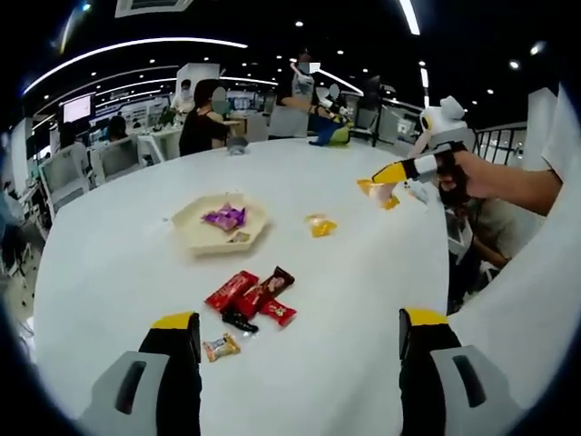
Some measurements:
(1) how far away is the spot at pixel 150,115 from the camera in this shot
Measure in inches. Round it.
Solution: 146
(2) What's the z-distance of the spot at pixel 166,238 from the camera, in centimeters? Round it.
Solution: 34
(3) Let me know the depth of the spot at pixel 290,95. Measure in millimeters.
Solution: 1235
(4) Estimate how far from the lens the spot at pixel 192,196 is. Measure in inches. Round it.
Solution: 19
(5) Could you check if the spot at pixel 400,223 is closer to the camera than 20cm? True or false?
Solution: false
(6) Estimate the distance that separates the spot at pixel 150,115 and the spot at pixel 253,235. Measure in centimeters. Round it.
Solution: 619
